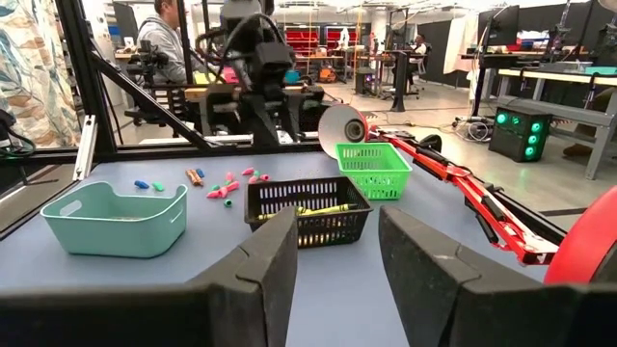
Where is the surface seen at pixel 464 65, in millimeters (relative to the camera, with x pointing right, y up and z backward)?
(2084, 1457, -4124)

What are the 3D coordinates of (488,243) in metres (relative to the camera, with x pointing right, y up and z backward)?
(0.236, -0.089, -0.404)

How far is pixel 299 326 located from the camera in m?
0.284

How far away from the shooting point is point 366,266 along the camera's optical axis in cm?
36.2

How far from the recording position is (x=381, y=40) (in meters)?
4.391

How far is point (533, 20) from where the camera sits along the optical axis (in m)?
3.593

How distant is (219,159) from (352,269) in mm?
464

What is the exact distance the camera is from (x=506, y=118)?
3.130 m

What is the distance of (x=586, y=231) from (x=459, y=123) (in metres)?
4.023

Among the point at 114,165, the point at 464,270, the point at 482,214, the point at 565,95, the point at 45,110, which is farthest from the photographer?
the point at 565,95

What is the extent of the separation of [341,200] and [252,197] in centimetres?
13.4

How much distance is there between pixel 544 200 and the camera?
2.312 meters

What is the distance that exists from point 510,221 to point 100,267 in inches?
18.15

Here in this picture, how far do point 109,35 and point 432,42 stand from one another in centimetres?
398.3

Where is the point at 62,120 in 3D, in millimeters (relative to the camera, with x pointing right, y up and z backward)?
(-2390, 527, -3025)

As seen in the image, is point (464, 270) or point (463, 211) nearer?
point (464, 270)

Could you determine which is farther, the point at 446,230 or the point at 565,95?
the point at 565,95

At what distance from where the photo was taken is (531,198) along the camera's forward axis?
7.694 feet

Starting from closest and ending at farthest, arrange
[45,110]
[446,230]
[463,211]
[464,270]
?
[464,270]
[446,230]
[463,211]
[45,110]

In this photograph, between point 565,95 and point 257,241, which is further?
point 565,95

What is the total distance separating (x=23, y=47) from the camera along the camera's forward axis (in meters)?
2.669

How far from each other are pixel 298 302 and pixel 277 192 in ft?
0.591

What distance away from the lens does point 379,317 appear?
29.4cm
